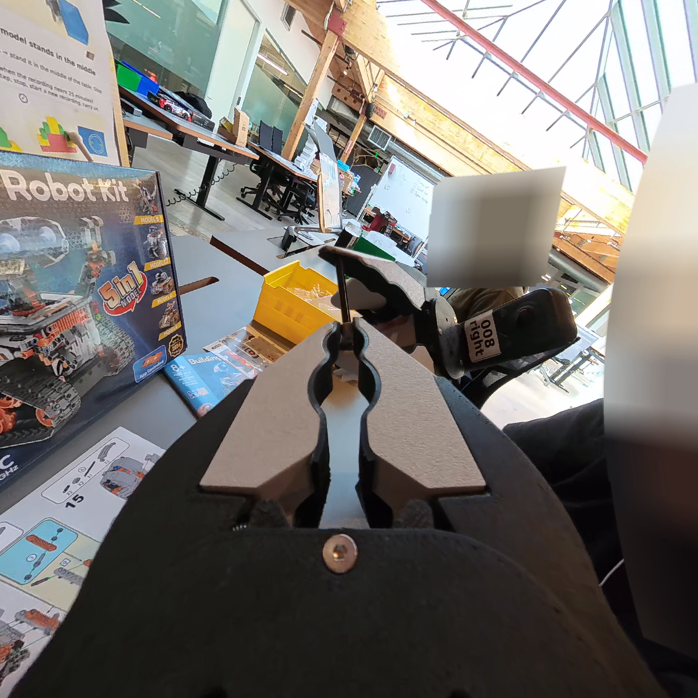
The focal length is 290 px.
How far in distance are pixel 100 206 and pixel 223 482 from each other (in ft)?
1.035

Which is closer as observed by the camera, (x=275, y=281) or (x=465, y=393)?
(x=275, y=281)

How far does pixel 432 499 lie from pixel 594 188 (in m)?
6.845

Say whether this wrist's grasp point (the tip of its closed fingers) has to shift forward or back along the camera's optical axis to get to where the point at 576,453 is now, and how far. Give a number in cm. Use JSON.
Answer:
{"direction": "forward", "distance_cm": 18.2}

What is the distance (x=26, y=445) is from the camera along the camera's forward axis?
231mm

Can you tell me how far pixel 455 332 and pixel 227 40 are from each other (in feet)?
23.583

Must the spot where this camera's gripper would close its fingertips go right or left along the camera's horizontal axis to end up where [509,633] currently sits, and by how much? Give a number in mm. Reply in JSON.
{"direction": "right", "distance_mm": 23}

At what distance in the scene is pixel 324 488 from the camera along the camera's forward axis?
375 mm

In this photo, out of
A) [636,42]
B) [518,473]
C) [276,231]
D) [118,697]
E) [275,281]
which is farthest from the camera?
[636,42]

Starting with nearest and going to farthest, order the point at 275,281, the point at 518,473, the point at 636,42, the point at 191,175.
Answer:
the point at 518,473 → the point at 275,281 → the point at 191,175 → the point at 636,42

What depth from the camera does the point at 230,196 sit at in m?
4.166

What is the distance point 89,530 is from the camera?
239mm

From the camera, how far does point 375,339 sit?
116 mm

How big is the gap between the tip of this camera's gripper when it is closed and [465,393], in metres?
1.317

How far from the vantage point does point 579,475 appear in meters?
0.320

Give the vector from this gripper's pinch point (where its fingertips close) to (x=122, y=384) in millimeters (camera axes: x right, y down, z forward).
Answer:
(-244, 53, 163)

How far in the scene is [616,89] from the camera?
15.919 ft

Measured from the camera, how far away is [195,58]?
451.8 centimetres

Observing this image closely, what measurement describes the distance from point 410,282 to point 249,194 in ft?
17.805

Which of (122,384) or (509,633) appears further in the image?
(122,384)

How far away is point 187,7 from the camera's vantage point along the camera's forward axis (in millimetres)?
4039

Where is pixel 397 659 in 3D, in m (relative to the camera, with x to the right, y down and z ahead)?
(0.007, 0.042, 0.040)

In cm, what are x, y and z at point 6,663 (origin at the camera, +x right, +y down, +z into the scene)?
(-20.3, 18.6, 17.3)

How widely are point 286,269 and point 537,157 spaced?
20.474 ft

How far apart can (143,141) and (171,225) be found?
78.2cm

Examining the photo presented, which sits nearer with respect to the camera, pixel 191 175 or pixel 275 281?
pixel 275 281

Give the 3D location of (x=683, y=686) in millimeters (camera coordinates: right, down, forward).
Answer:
(233, 235, 204)
